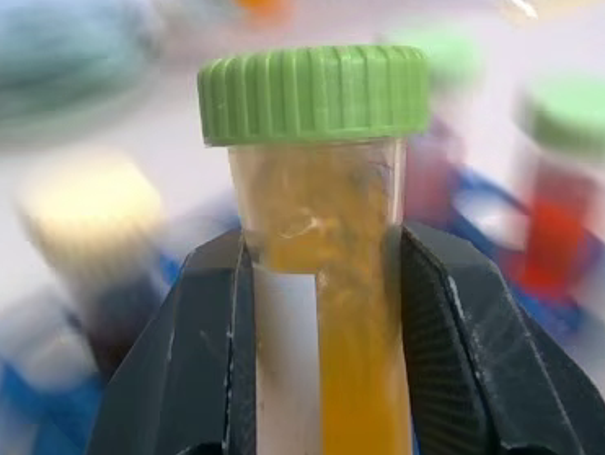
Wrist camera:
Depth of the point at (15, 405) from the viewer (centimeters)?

21.1

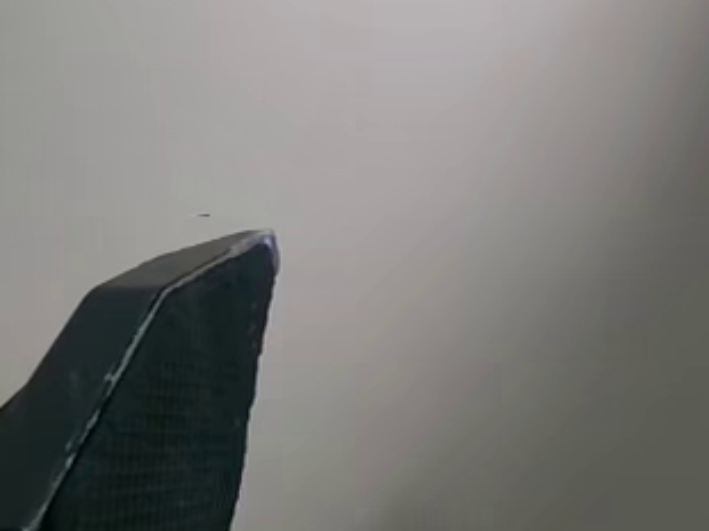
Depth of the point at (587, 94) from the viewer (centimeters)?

19.5

